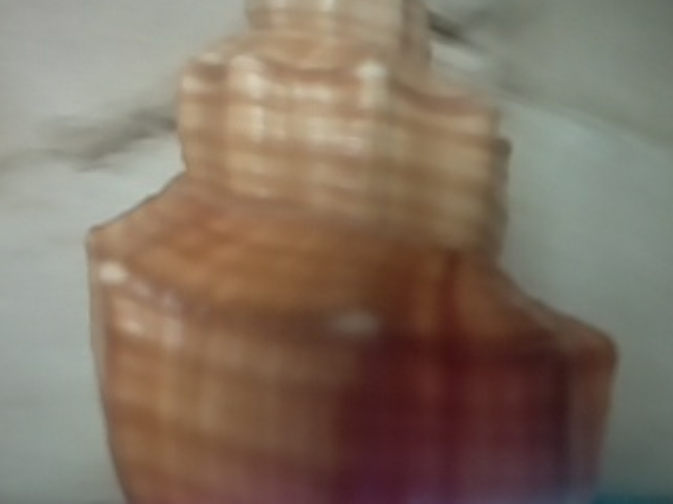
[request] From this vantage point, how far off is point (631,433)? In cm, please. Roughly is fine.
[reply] Roughly 7 centimeters.
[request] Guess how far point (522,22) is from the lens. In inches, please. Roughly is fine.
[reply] Close to 3 inches.
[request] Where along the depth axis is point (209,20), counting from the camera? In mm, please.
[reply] Roughly 79 millimeters from the viewpoint.
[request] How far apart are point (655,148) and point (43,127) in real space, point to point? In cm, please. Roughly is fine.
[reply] The distance is about 7 centimeters.
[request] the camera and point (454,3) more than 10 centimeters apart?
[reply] No.
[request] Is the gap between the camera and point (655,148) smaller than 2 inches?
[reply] No.
